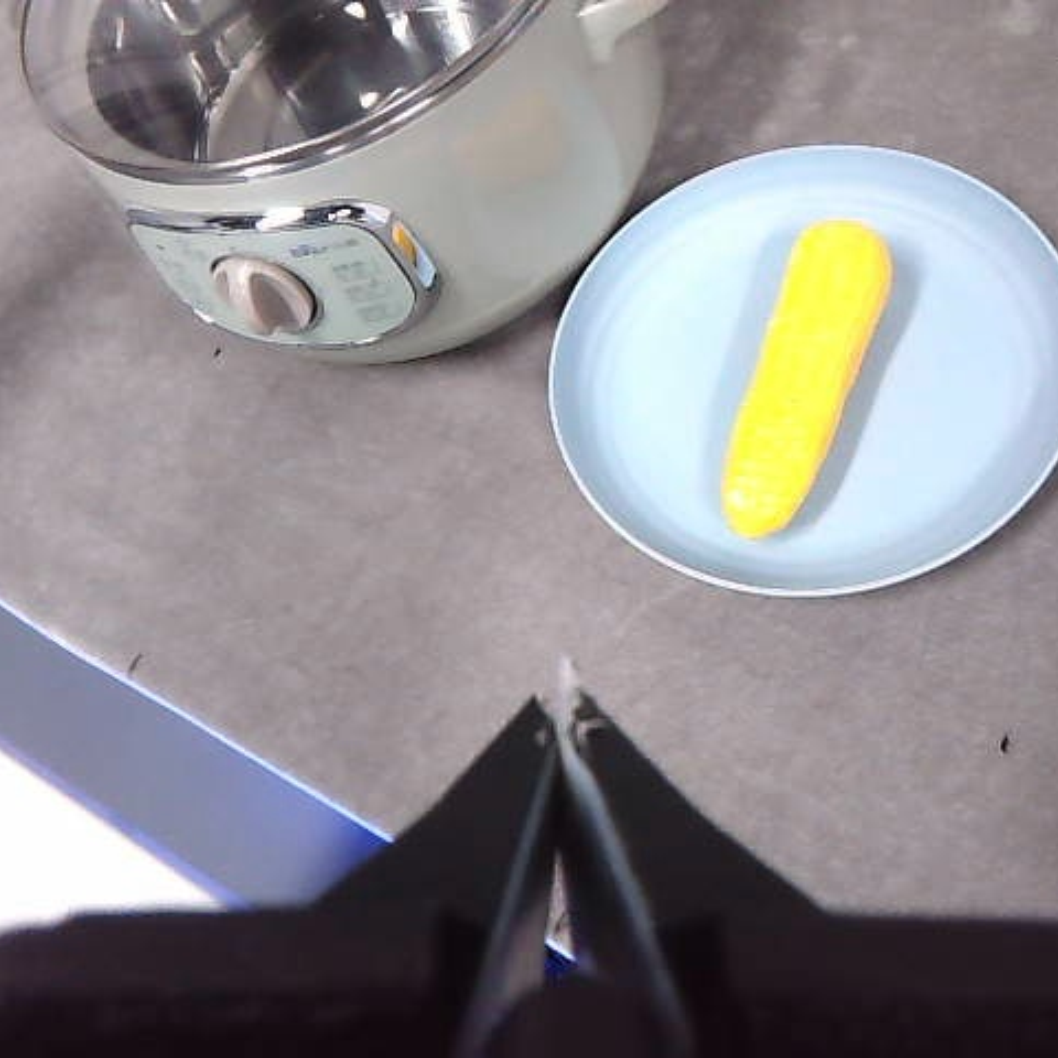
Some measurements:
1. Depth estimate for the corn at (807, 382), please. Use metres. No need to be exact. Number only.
0.36
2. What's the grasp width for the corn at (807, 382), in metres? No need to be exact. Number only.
0.03
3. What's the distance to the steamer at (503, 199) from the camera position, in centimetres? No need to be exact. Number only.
38
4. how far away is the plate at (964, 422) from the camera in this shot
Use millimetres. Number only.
378
